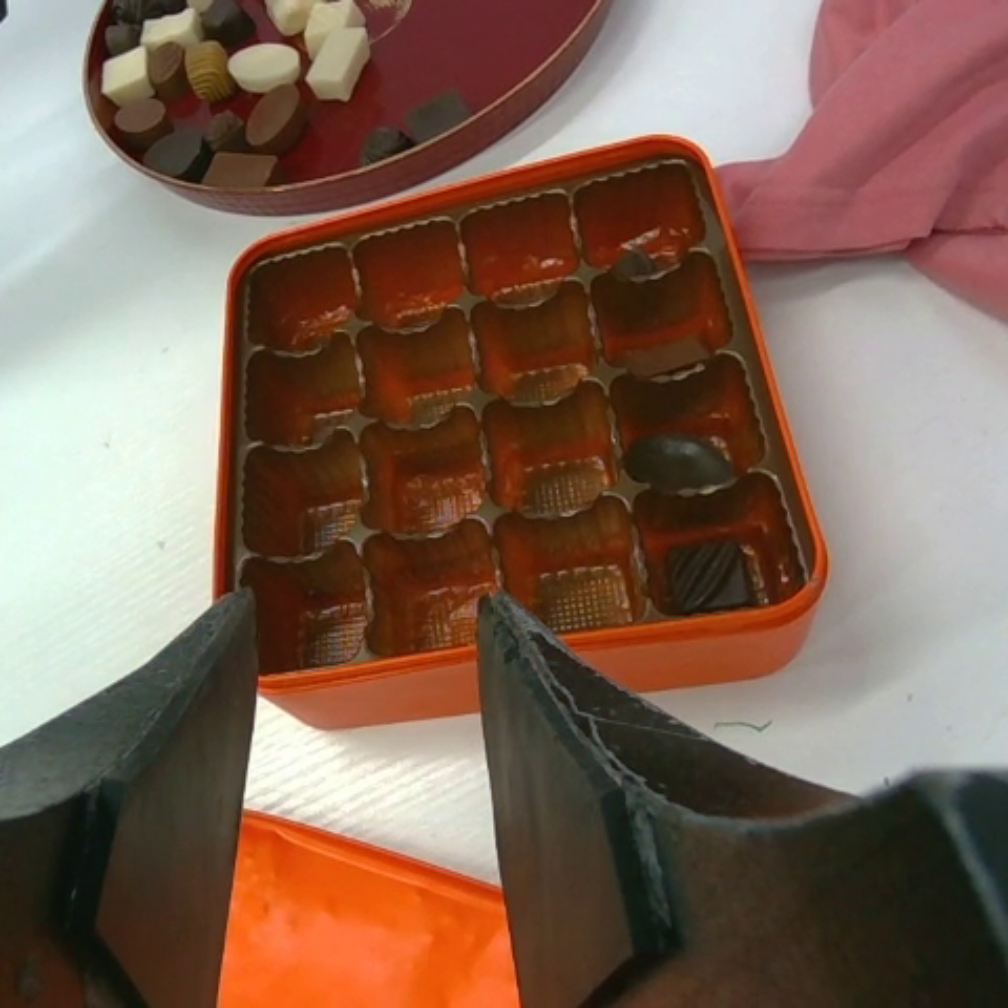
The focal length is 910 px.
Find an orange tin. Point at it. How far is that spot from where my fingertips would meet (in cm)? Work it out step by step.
Where the fingertips would meet: at (363, 609), depth ~ 15.0 cm
Orange tin: at (460, 358), depth ~ 34.3 cm
Forward = object depth - fingertip depth = 34.3 - 15.0 = 19.3 cm
Right of the fingertips ~ 3.5 cm
Down from the fingertips ~ -7.3 cm
Distance = sqrt(forward**2 + right**2 + down**2) = sqrt(19.3**2 + 3.5**2 + (-7.3)**2) = 20.9 cm
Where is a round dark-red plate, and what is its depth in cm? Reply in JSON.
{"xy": [492, 51], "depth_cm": 44.1}
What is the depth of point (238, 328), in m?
0.348
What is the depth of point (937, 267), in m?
0.322
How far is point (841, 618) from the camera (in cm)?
29.0
